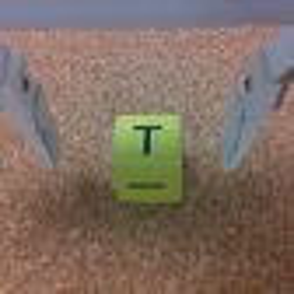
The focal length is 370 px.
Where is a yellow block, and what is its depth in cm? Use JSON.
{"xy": [152, 159], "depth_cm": 17.2}
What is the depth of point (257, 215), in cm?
19.6
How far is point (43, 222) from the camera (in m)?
0.199
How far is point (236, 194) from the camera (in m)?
0.206
